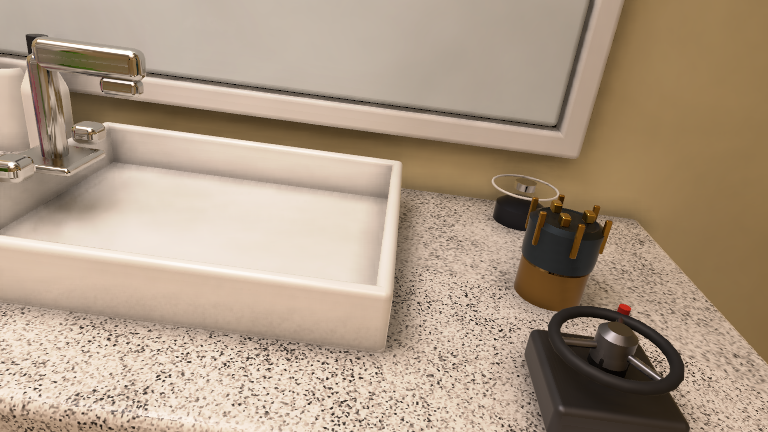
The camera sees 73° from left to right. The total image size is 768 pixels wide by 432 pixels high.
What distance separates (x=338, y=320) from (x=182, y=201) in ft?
1.31

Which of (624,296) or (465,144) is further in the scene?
(465,144)

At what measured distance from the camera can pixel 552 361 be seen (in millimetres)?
503

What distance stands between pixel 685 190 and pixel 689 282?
24.8 cm

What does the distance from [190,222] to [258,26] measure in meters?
0.34

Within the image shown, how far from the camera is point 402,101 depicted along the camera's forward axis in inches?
34.36

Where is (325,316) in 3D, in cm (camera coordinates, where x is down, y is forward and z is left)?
(10.2, 52.8, 6.0)

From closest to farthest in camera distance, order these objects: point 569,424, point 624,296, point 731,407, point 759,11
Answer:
point 569,424, point 731,407, point 624,296, point 759,11

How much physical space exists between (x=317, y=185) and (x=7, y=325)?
0.49 metres

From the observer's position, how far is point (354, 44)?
2.754 ft

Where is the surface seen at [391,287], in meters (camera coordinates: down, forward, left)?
(0.073, 0.529, -0.008)

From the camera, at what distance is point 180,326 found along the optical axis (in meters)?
0.55

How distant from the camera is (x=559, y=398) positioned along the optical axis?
45.9 cm

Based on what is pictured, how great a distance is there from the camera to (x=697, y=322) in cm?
67.5

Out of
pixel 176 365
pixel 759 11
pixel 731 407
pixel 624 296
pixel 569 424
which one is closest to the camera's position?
pixel 569 424

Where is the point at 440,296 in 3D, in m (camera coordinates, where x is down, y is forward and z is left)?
(0.102, 0.657, -0.072)

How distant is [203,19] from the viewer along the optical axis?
2.746 ft

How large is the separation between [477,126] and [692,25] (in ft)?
1.23

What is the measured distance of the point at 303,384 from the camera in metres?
0.49

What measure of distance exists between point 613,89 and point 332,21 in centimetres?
48.5

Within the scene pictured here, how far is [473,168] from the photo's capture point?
95.6cm

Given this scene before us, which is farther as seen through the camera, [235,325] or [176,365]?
[235,325]
